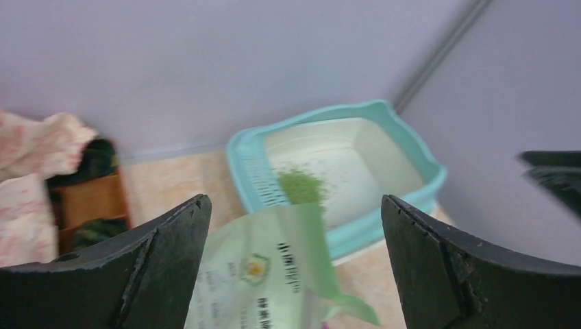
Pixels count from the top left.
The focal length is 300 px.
The sideways correction needed to align the end effector with the green bag at <267, 284> is 35 mm to the left.
Depth-wise, along the approach, the green bag at <267, 284> lies in front of the fingers by 42 mm.
